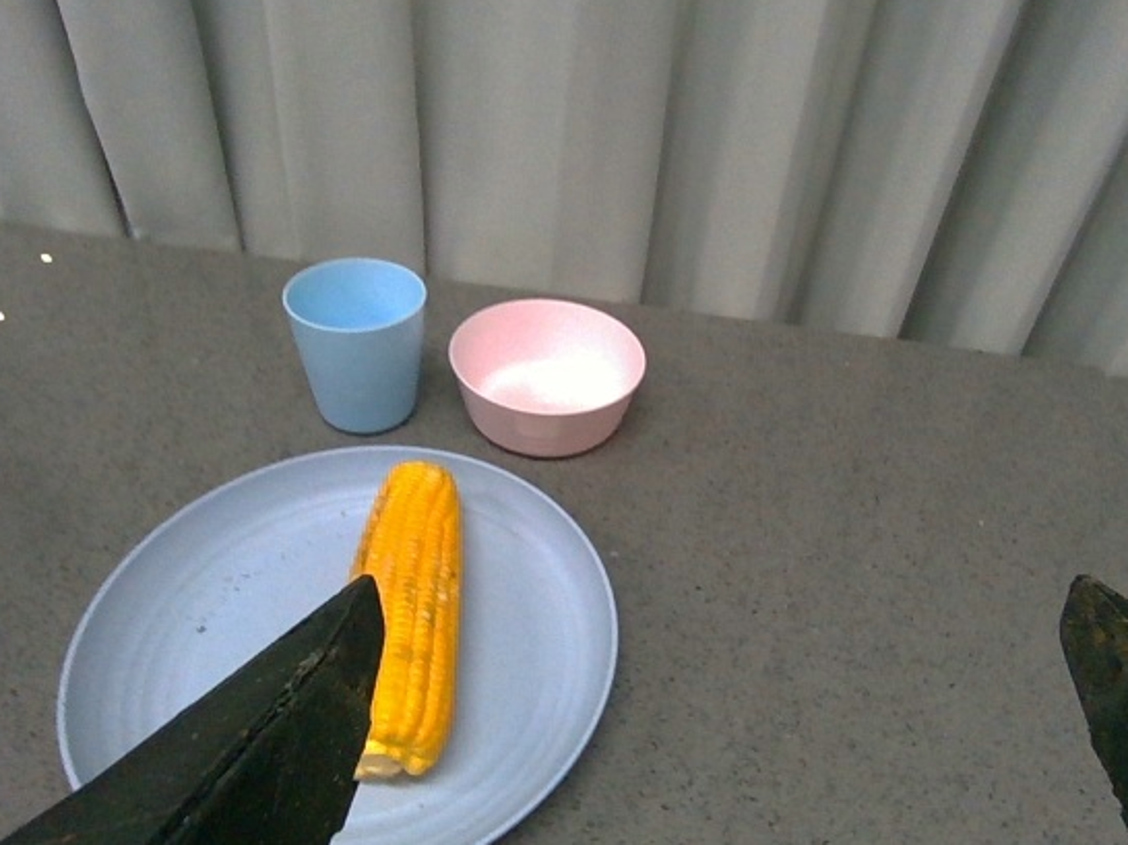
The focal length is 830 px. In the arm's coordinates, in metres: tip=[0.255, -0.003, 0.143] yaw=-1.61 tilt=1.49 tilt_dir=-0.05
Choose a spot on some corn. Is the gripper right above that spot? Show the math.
Corn: at (412, 548)
Where the gripper would land: below the picture
Error right in the picture ≈ -0.089 m
Error up in the picture ≈ 0.196 m
Picture right, in the arm's axes = (cos(yaw), sin(yaw)) = (cos(-1.61), sin(-1.61)) = (-0.039, -0.999)
Picture up, in the arm's axes = (-sin(yaw), cos(yaw)) = (0.999, -0.039)
Move = error right × picture right + error up × picture up = -0.089 × (-0.039, -0.999) + 0.196 × (0.999, -0.039) = (0.199, 0.081) m
New position = tip + move = (0.255, -0.003) + (0.199, 0.081) = (0.454, 0.078) m
Distance to move = √(0.199² + 0.081²) = 0.215 m
Lined up (within 0.02 m)? 0.215 ≥ 0.02, so no
